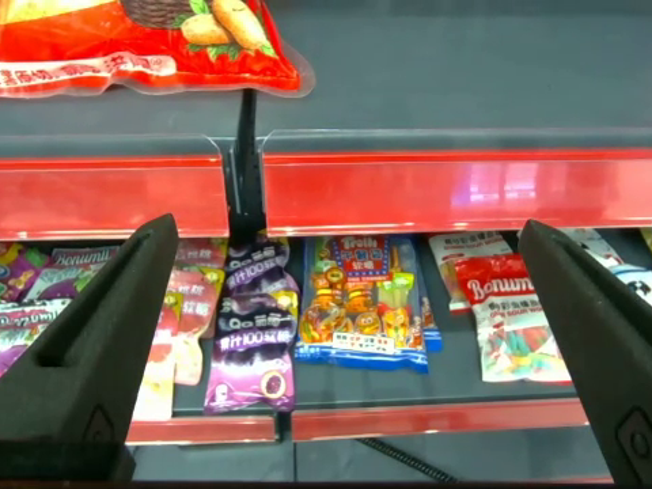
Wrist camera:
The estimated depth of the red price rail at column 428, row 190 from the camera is 216mm.
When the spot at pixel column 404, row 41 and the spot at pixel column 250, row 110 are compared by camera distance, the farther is the spot at pixel column 404, row 41.
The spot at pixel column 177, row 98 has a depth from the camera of 230mm.
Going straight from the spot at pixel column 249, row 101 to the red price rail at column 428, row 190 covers 104mm.
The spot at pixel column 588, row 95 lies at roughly 241mm from the camera.
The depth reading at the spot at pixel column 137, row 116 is 222mm.
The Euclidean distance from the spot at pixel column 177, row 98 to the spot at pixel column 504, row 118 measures 169mm.
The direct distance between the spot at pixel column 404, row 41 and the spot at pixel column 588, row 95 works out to 108mm.
